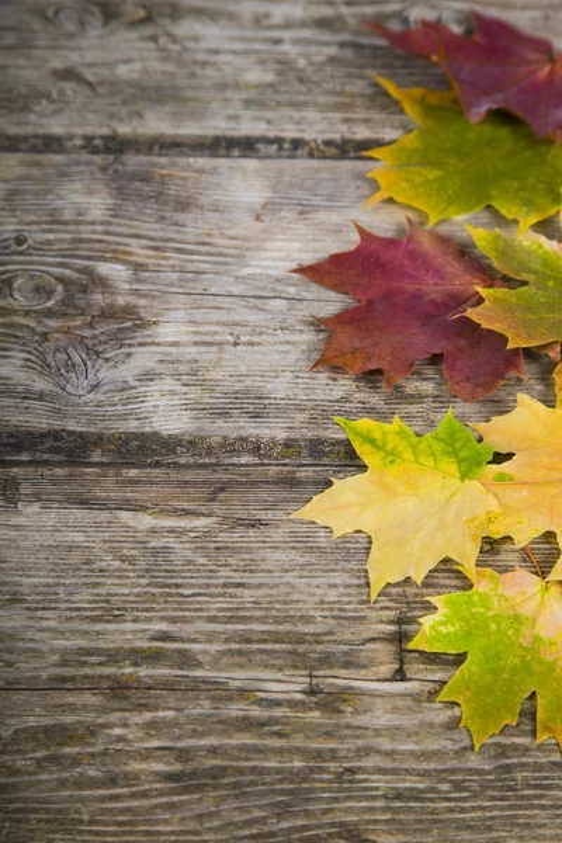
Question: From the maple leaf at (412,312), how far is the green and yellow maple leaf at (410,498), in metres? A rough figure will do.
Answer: 0.11

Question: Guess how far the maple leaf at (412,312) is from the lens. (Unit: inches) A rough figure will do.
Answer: 23

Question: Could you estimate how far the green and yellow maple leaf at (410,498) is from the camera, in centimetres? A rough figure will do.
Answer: 52

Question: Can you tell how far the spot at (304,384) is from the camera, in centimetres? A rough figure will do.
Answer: 57

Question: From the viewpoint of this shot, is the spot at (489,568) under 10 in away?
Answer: No.

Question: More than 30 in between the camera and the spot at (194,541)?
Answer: No.

